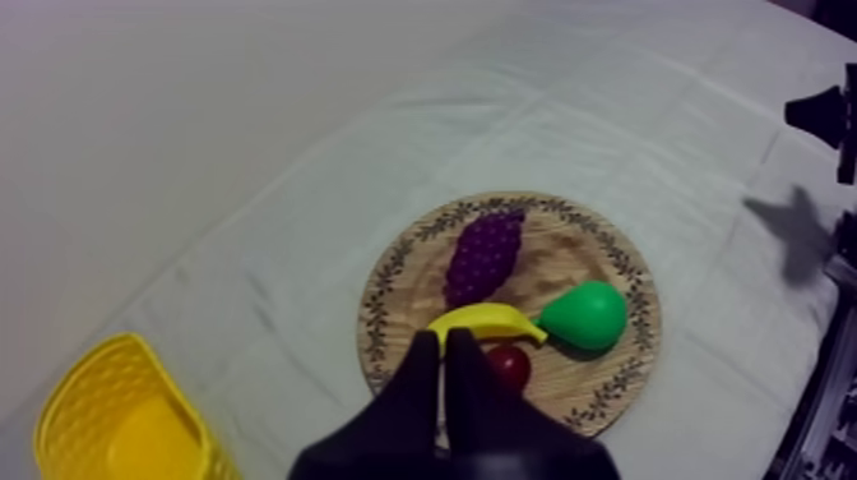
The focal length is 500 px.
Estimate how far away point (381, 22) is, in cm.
71.6
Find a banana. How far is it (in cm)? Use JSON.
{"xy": [495, 321], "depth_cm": 48.7}
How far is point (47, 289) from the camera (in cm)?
51.5
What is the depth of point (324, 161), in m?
0.723
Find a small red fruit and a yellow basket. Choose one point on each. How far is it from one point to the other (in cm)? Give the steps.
Small red fruit: pixel (515, 360), depth ~ 44.3 cm
Yellow basket: pixel (120, 430), depth ~ 48.8 cm
Offset in the image plane ~ 47.5 cm
Depth offset = 48.8 - 44.3 = 4.5 cm
Straight-line distance = sqrt(offset in the image plane**2 + depth offset**2) = sqrt(47.5**2 + 4.5**2) = 47.7 cm
